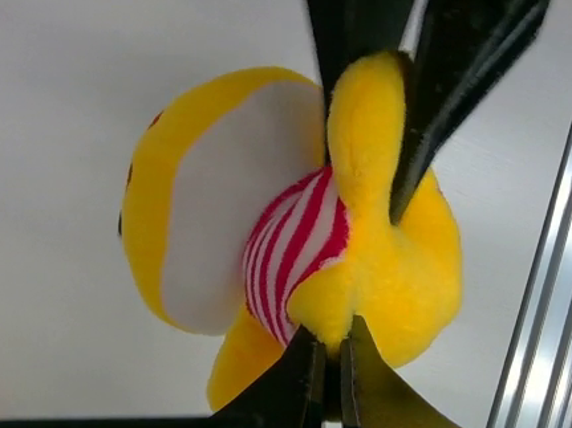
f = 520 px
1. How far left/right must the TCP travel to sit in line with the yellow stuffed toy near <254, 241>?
28 mm to the left
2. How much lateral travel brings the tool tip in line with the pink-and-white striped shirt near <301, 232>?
9 mm to the left
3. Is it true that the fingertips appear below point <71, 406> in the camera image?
no
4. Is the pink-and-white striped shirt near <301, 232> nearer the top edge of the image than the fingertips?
yes
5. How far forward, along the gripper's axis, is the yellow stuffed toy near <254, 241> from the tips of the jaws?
42 mm
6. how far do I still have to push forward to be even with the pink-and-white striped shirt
21 mm
